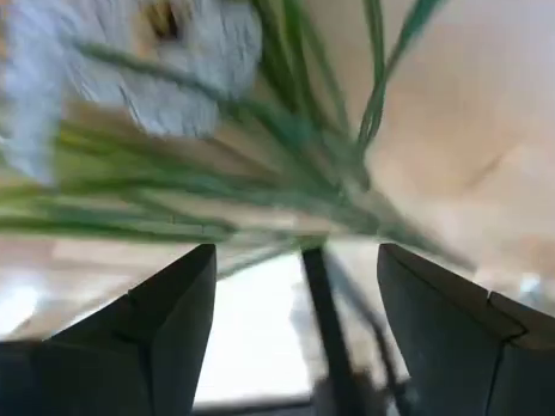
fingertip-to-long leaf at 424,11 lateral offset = Right: 2.8 cm.
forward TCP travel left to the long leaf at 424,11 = 1.1 cm.
